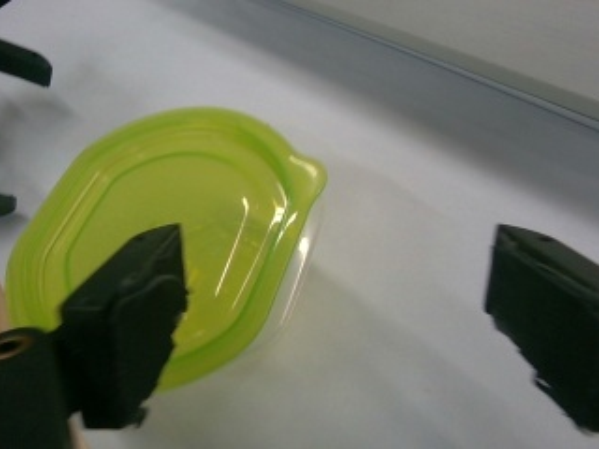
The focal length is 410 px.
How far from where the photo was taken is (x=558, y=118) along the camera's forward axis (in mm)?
188

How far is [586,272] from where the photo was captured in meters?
0.071

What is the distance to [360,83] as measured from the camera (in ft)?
0.754

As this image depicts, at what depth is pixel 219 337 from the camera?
14.6 centimetres

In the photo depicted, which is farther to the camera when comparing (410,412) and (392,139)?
(392,139)

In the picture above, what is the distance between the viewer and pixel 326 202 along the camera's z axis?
197 millimetres

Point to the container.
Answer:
(152, 186)

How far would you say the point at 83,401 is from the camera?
65 millimetres

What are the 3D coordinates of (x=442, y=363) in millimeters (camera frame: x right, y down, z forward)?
(53, 52, 151)

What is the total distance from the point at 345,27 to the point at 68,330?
0.793 feet

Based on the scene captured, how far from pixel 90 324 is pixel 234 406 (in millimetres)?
115

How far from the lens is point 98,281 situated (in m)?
0.070

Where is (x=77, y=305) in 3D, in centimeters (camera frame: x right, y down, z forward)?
(-3.5, 1.3, 6.4)

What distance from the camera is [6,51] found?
250mm

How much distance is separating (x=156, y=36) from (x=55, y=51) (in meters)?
0.094

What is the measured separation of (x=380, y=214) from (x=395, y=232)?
12 millimetres

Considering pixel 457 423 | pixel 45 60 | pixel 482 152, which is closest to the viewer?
pixel 457 423
